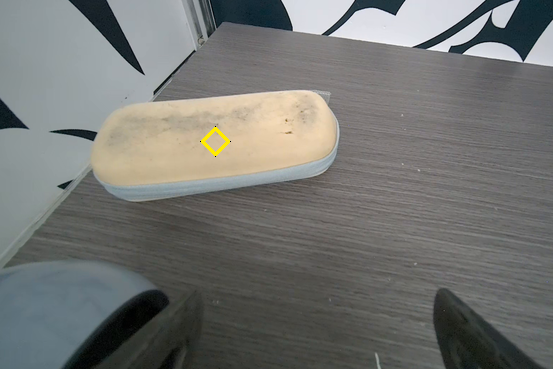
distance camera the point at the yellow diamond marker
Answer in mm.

~170mm

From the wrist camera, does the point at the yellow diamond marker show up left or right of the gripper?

left

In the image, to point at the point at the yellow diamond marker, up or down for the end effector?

up

